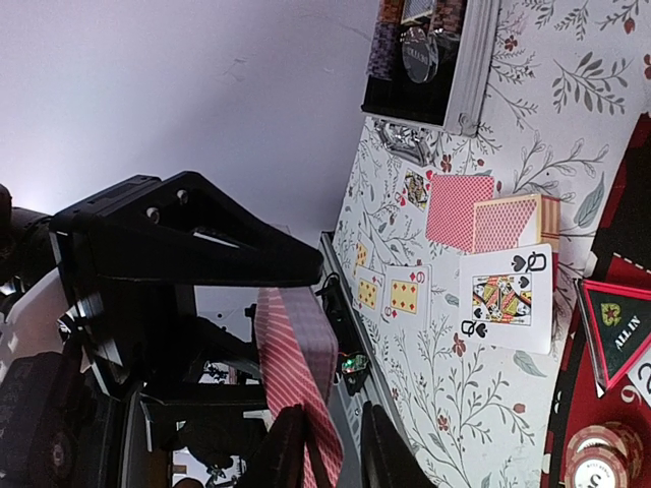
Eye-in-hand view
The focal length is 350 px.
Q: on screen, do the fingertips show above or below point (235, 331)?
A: In the image, the fingertips are below point (235, 331).
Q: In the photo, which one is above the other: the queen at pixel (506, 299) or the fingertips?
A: In the photo, the queen at pixel (506, 299) is above the fingertips.
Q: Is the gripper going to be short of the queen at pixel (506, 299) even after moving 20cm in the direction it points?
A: No.
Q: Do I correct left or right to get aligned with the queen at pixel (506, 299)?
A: Confirmed: right.
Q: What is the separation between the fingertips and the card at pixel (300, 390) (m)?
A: 0.013m, roughly.
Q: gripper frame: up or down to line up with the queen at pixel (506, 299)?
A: It's down in the gripper's frame.
